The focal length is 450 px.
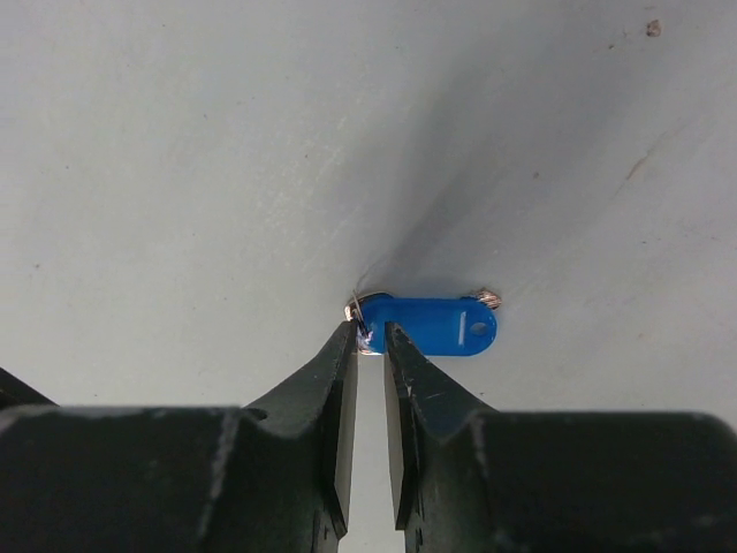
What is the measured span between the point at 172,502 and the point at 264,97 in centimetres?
13.1

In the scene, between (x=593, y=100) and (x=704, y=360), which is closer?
(x=593, y=100)

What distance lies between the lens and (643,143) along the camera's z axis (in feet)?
0.430

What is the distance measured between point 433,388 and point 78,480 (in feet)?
0.219

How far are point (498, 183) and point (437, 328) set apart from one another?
0.173 ft

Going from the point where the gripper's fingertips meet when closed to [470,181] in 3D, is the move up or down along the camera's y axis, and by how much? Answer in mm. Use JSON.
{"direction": "up", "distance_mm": 48}

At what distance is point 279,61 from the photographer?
0.134m

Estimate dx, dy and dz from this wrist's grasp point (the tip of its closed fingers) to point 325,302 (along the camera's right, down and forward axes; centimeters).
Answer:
(-1.6, -0.9, 1.4)

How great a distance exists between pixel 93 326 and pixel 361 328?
0.109 meters

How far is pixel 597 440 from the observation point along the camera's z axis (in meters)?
0.033

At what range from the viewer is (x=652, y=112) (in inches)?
5.03

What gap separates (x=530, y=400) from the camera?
0.170 metres

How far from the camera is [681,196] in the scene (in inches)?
5.33

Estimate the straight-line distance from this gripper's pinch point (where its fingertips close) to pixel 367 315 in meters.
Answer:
0.011

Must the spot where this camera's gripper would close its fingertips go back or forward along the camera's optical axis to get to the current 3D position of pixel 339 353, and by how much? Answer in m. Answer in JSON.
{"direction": "back", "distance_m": 0.038}

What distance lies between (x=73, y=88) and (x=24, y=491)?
0.154 metres

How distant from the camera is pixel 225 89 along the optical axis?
5.45 inches

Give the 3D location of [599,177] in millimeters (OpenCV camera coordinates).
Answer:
(69, -31, 136)

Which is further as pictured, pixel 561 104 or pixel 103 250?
pixel 103 250

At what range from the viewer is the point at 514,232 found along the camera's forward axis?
0.145 metres

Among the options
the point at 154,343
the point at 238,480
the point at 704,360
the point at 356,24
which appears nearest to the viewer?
the point at 238,480

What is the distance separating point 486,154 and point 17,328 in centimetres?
19.7

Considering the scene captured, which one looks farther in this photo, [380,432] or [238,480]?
[380,432]

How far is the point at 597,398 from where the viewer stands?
16.6cm

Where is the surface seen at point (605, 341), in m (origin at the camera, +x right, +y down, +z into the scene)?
(0.081, 0.022, 0.157)

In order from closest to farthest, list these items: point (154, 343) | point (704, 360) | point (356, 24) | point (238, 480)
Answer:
point (238, 480) → point (356, 24) → point (704, 360) → point (154, 343)

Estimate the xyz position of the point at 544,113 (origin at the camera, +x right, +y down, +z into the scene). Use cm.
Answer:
(5.0, -4.9, 13.1)
